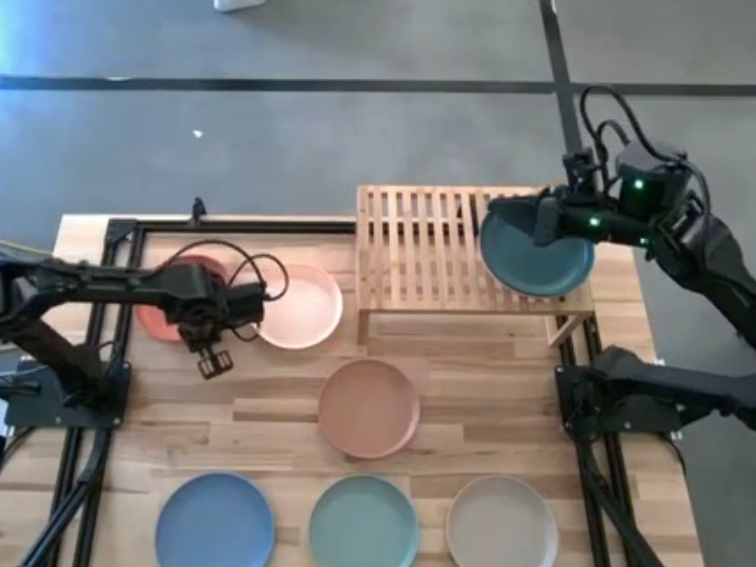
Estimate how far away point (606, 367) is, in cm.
90.4
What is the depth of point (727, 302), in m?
0.65
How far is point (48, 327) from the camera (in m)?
0.81
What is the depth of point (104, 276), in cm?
72.4
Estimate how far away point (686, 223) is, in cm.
64.7
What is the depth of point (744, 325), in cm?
64.9
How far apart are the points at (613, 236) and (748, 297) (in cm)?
15.8
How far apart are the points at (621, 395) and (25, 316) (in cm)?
88.1
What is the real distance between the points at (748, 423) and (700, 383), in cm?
7.9
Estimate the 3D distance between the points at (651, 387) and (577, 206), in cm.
34.0
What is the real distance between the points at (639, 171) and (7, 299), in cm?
75.4
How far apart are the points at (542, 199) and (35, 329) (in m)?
0.68
